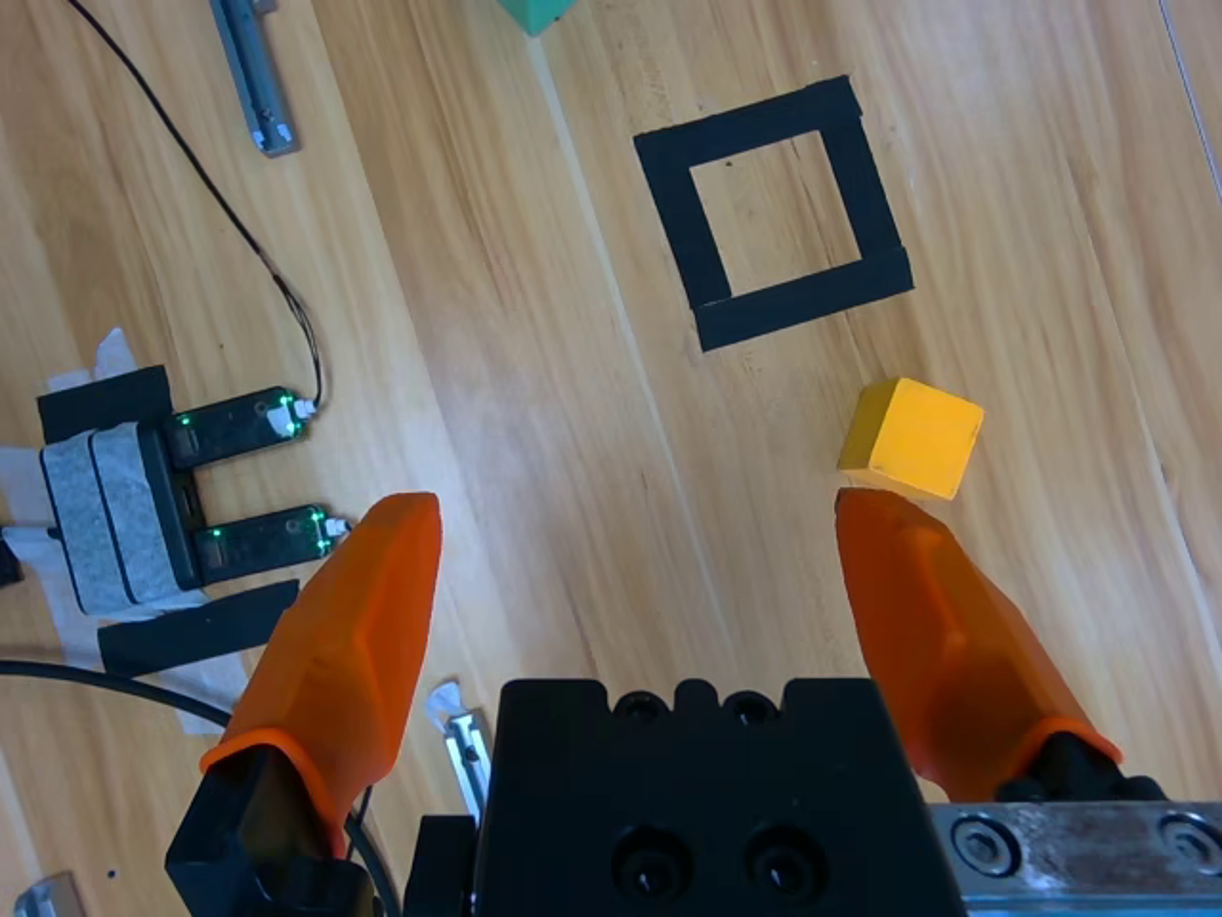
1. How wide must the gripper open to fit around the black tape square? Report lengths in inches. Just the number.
4.0
